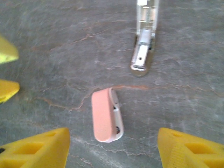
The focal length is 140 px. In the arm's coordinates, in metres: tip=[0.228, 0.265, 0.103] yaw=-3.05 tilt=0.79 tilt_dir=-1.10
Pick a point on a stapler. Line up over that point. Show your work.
Stapler: pixel (105, 116)
Where the gripper would land: (138, 127)
Gap right in the picture ~ -0.029 m
Gap up in the picture ~ 0.014 m
Picture right, in the arm's axes = (cos(yaw), sin(yaw)) = (cos(-3.05), sin(-3.05)) = (-0.996, -0.091)
Picture up, in the arm's axes = (-sin(yaw), cos(yaw)) = (0.091, -0.996)
Move = gap right * picture right + gap up * picture up = -0.029 * (-0.996, -0.091) + 0.014 * (0.091, -0.996) = (0.030, -0.011) m
New position = tip + move = (0.228, 0.265) + (0.030, -0.011) = (0.258, 0.254) m
Length of the move = sqrt(0.030**2 + (-0.011)**2) = 0.032 m
Lined up before moving (within 0.02 m)? 0.032 >= 0.02, so no
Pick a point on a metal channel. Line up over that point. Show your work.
Metal channel: pixel (143, 56)
Where the gripper would land: (138, 127)
Gap right in the picture ~ 0.014 m
Gap up in the picture ~ 0.088 m
Picture right, in the arm's axes = (cos(yaw), sin(yaw)) = (cos(-3.05), sin(-3.05)) = (-0.996, -0.091)
Picture up, in the arm's axes = (-sin(yaw), cos(yaw)) = (0.091, -0.996)
Move = gap right * picture right + gap up * picture up = 0.014 * (-0.996, -0.091) + 0.088 * (0.091, -0.996) = (-0.006, -0.089) m
New position = tip + move = (0.228, 0.265) + (-0.006, -0.089) = (0.222, 0.176) m
Length of the move = sqrt((-0.006)**2 + (-0.089)**2) = 0.089 m
Lined up before moving (within 0.02 m)? 0.089 >= 0.02, so no
